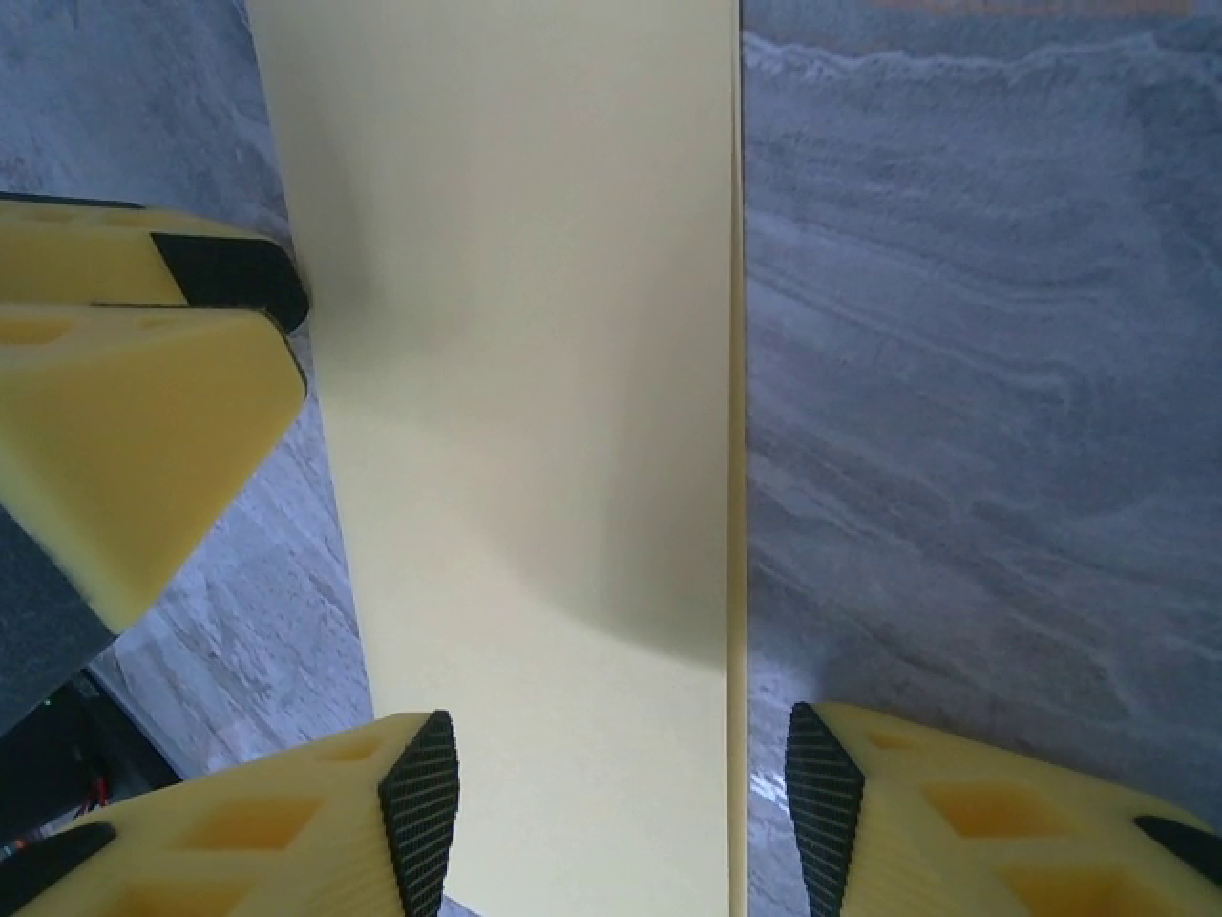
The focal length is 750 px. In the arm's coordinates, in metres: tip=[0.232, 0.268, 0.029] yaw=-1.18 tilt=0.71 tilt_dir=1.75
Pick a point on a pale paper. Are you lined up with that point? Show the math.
Pale paper: pixel (510, 180)
Going straight down, the gripper lands at: (699, 679)
Offset right in the image ≈ -0.030 m
Offset up in the image ≈ 0.067 m
Image right, in the arm's axes = (cos(yaw), sin(yaw)) = (cos(-1.18), sin(-1.18)) = (0.381, -0.925)
Image up, in the arm's axes = (-sin(yaw), cos(yaw)) = (0.925, 0.381)
Move = offset right × image right + offset up × image up = -0.030 × (0.381, -0.925) + 0.067 × (0.925, 0.381) = (0.051, 0.053) m
Target = tip + move = (0.232, 0.268) + (0.051, 0.053) = (0.283, 0.321) m
Length of the move = √(0.051² + 0.053²) = 0.074 m
Lined up (within 0.02 m)? 0.074 ≥ 0.02, so no
